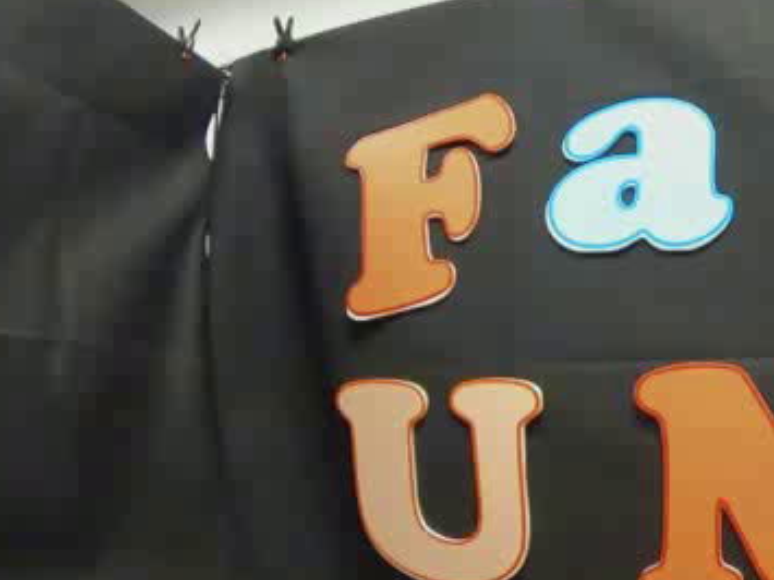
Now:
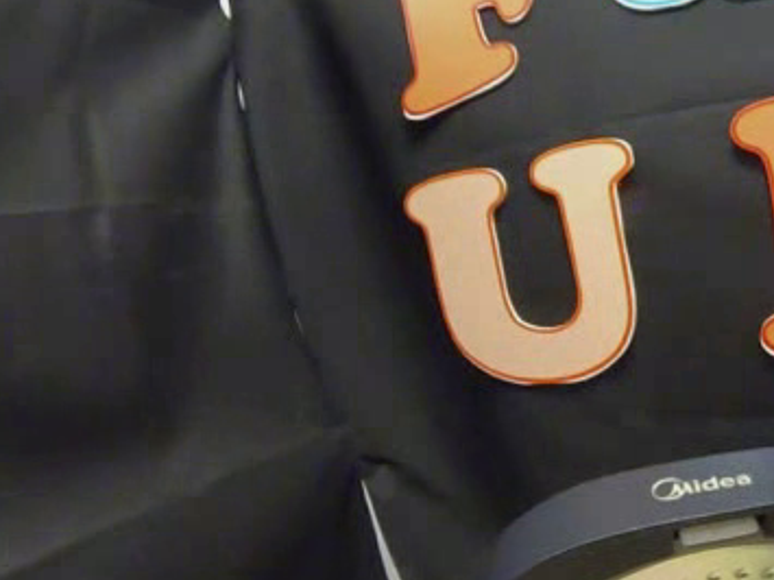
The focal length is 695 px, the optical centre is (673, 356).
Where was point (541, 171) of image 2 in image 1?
[460, 398]
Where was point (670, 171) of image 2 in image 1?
[575, 419]
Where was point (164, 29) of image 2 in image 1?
[145, 162]
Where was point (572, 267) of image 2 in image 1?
[476, 491]
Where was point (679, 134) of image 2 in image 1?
[588, 385]
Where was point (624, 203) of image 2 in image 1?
[530, 443]
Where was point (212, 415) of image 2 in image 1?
[134, 555]
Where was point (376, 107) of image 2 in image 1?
[324, 293]
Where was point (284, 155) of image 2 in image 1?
[239, 318]
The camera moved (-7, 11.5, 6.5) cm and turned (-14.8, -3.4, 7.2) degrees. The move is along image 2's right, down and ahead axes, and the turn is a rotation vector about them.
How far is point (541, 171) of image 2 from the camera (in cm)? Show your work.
Same point in image 1: (460, 398)
Lens distortion: too large to triangulate
Depth by eye: about 81.6 cm
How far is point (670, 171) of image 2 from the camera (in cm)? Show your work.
Same point in image 1: (575, 419)
Lens distortion: too large to triangulate
Depth by eye: about 77.0 cm
